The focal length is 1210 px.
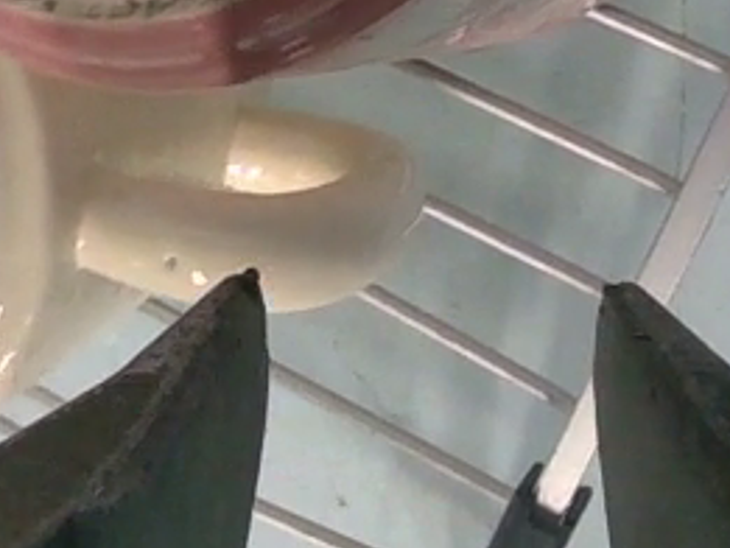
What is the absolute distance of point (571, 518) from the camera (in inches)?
8.34

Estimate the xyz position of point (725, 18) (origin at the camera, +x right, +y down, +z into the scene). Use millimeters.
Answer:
(75, -53, 243)

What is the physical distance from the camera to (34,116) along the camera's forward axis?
0.160m

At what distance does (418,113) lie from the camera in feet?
0.895

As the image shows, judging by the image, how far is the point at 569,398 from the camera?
271 millimetres

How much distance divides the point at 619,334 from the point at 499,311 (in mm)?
151

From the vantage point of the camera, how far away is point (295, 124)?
0.622 ft

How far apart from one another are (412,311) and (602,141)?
61 mm

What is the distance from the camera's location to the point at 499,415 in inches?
11.25

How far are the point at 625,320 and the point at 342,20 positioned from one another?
45mm

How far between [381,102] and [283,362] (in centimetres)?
7.2

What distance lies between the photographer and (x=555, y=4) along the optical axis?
0.165 metres

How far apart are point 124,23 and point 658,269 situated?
0.113 metres

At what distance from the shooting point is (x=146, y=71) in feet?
0.375

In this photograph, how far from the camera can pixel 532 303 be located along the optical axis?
275 millimetres

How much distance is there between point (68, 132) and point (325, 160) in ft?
0.133

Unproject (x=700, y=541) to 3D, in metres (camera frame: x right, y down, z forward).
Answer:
(0.025, 0.020, 0.090)

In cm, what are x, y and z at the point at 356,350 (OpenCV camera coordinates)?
(-0.2, 1.8, 29.5)
